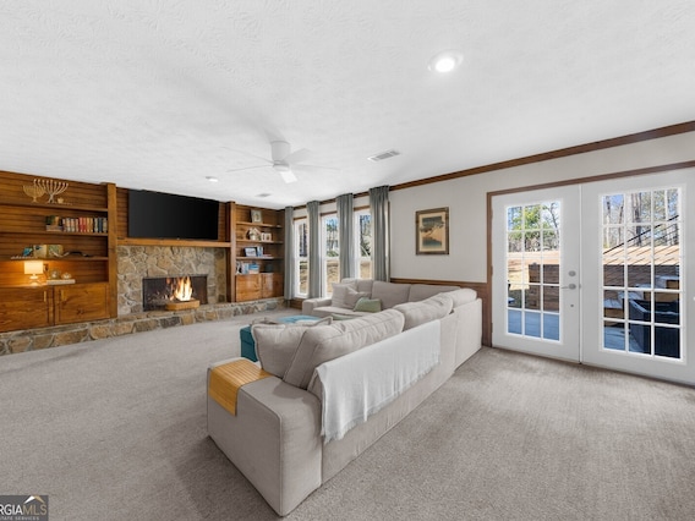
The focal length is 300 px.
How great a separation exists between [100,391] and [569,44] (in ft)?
15.6

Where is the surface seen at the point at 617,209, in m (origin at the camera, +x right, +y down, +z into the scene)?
(3.06, -0.57, 3.22)

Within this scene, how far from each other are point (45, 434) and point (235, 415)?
1.69 metres

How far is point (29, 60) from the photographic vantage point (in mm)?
2059

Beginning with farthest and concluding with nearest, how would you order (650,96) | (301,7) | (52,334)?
(52,334) → (650,96) → (301,7)

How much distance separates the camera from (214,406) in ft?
6.74

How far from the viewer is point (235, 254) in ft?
23.5

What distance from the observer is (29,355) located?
431 cm

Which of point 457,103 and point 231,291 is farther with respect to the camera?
point 231,291

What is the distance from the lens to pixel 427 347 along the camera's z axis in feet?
8.51

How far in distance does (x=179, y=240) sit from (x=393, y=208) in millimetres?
4352

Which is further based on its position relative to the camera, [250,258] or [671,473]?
[250,258]

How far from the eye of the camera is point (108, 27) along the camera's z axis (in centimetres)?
174

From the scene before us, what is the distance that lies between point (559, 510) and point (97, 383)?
4101 mm

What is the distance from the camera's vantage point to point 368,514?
1.51m

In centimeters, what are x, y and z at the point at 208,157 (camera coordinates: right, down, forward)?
(-177, -133, 394)

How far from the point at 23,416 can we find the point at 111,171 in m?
3.47

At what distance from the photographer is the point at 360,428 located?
193 cm

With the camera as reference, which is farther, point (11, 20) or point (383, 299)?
point (383, 299)

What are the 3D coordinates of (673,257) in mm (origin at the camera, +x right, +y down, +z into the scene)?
(3366, -30, 2897)

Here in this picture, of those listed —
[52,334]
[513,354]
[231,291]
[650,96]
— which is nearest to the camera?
[650,96]

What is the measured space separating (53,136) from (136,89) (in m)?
1.80

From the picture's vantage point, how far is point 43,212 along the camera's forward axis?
16.8 ft
